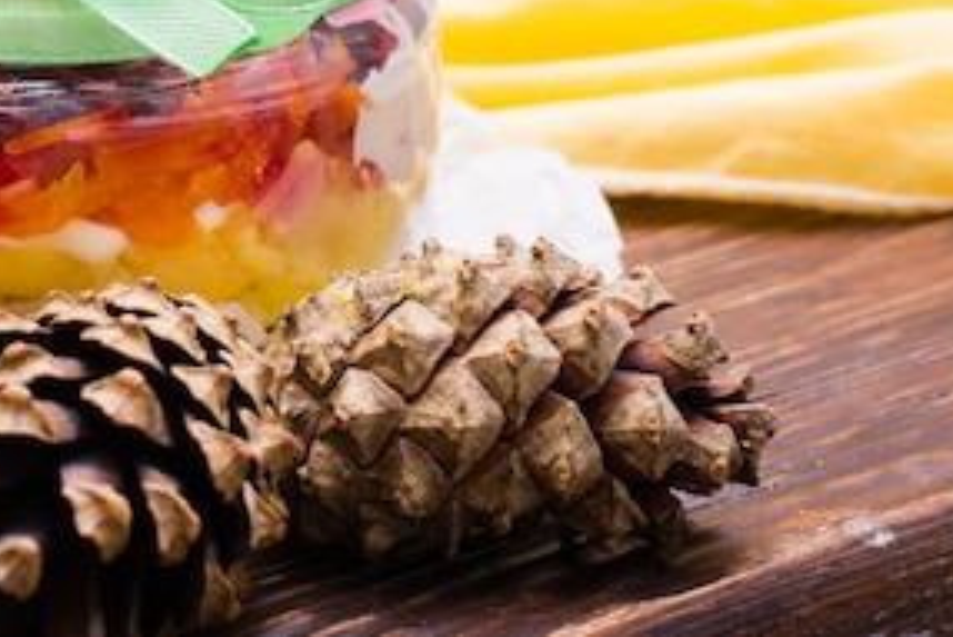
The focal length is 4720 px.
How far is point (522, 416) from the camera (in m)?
0.476
